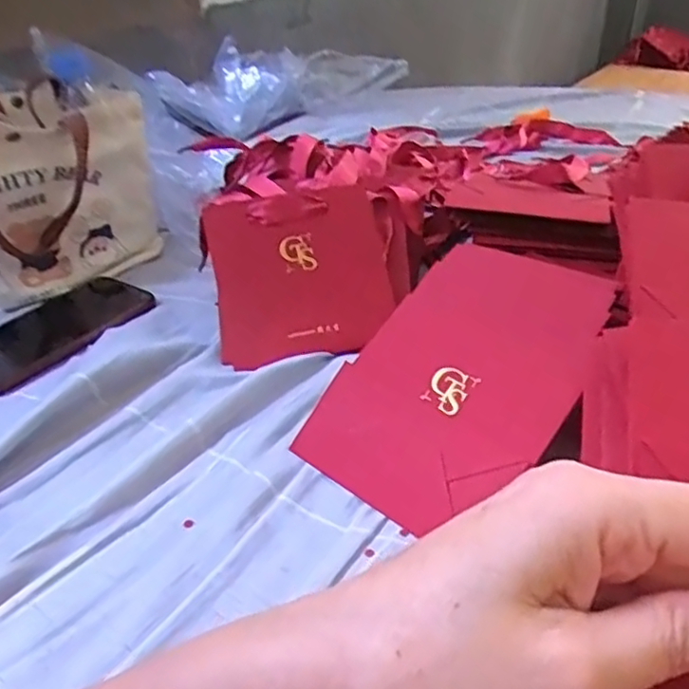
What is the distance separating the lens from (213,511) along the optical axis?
15.31 inches

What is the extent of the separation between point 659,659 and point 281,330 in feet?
1.306

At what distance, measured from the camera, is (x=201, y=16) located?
101.2 centimetres

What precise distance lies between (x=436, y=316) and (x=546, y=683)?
0.327 meters

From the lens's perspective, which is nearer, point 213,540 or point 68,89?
point 213,540

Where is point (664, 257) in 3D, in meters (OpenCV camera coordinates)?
(0.198, -0.054, 0.405)

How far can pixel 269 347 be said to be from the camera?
1.689ft

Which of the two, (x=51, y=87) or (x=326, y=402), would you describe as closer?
(x=326, y=402)

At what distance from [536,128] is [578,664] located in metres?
0.944

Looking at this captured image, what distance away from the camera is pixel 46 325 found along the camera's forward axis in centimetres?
61.3

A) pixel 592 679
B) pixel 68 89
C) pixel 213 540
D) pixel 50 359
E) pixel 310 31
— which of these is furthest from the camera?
pixel 310 31

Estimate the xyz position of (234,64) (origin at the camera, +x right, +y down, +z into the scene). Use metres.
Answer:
(-0.162, -0.414, 0.969)

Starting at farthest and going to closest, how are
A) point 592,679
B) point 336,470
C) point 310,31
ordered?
point 310,31 → point 336,470 → point 592,679

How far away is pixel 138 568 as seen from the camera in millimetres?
360

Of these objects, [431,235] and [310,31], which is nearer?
[431,235]

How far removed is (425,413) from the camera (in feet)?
1.362

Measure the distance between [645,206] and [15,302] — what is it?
50.7 centimetres

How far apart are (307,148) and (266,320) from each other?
0.681ft

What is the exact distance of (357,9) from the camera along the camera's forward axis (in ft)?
4.464

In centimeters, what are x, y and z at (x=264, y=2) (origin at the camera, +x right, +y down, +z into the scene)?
(-13.9, -59.2, 113.6)

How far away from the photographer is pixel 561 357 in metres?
0.416

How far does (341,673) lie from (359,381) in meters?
0.285

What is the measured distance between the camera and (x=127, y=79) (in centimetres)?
80.0
